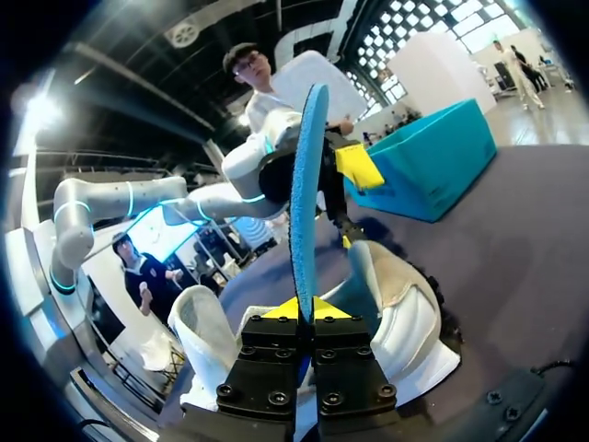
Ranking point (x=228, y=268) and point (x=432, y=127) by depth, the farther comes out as point (x=228, y=268).
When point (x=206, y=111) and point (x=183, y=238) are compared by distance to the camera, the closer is point (x=183, y=238).
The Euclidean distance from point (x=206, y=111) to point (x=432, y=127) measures 659 cm.
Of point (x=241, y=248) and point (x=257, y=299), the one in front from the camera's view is point (x=257, y=299).
